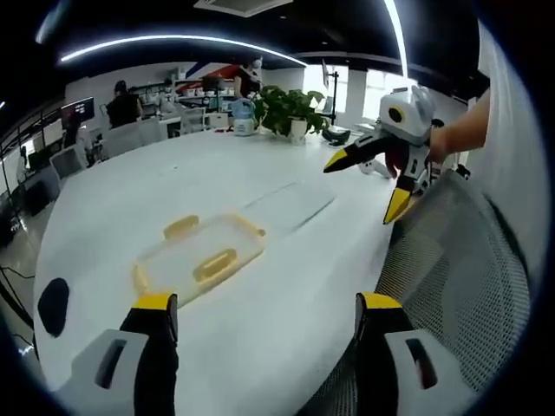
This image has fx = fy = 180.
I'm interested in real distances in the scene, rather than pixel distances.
Checking: how far is the spot at (218, 153) from the spot at (357, 163)? Round it. 53 cm
More than 10 cm between the camera and the white table located at (285, 295)? Yes or no? Yes
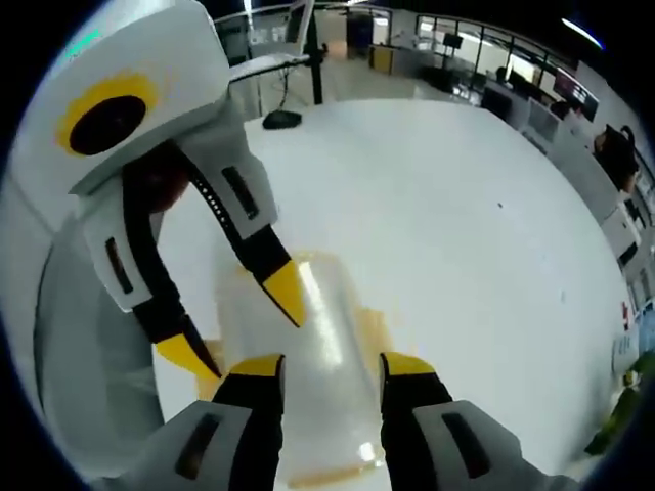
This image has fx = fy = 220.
Checking: how far is the container located at (322, 344) from the yellow latch located at (373, 326)? Round it. 5 cm
More than 50 cm between the camera and the container located at (322, 344)? Yes or no? No
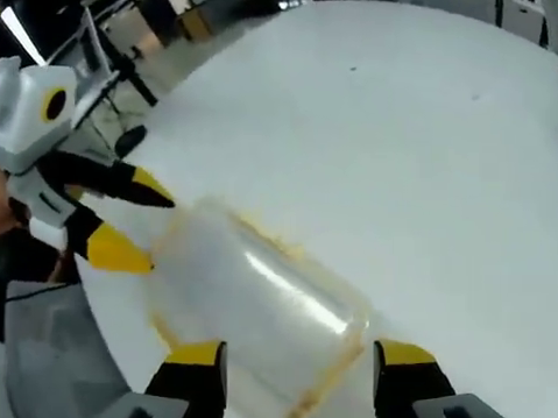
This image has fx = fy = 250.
Checking: how far is the spot at (418, 356) from the container located at (259, 313)? Round it. 16 cm
More than 10 cm between the camera and the container located at (259, 313)? Yes or no? Yes
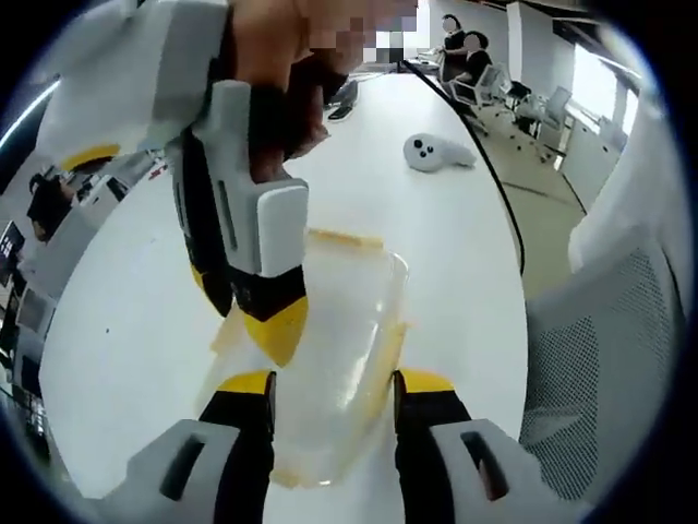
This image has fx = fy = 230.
Checking: how far is the spot at (417, 353) from the small white controller located at (436, 151)? Round it. 31 cm
More than 80 cm between the camera and the small white controller located at (436, 151)? Yes or no? No
